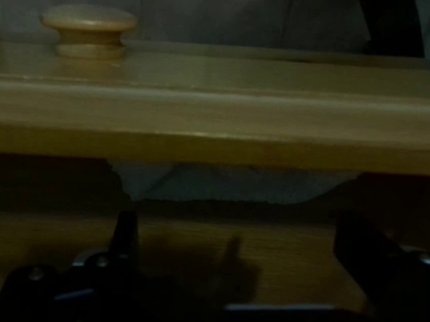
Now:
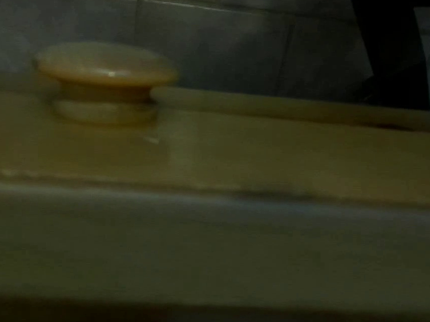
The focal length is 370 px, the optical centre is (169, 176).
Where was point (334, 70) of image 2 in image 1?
[334, 35]
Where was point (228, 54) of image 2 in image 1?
[231, 23]
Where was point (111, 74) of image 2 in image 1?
[89, 23]
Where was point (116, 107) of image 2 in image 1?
[95, 46]
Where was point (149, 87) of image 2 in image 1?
[117, 33]
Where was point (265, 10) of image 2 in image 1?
out of view
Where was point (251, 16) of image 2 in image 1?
out of view
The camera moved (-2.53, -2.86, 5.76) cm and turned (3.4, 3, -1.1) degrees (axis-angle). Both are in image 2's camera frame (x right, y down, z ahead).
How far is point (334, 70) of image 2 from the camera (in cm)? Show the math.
In image 1: (334, 35)
Lens distortion: small
With the camera's turn undone = (334, 35) rotated by (-3.4, -3, 1.1) degrees = (311, 65)
Parallax in x = 311 - 334 = -23 px
Pixels from centre = 311 - 169 = 142 px
Depth = (focal length * move right - pixels from centre * move ahead) / parallax = (370 * (-2.53) - 142 * 5.76) / (-23) = (-936.1 - 817.92) / (-23) = -1754.02 / (-23) = 76.3 cm
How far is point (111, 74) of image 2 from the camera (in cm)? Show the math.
In image 1: (89, 23)
Lens distortion: small
With the camera's turn undone = (89, 23) rotated by (-3.4, -3, 1.1) degrees = (73, 45)
Parallax in x = 73 - 111 = -38 px
Pixels from centre = 73 - 169 = -96 px
Depth = (focal length * move right - pixels from centre * move ahead) / parallax = (370 * (-2.53) - (-96) * 5.76) / (-38) = (-936.1 - (-552.96)) / (-38) = -383.14 / (-38) = 10.1 cm
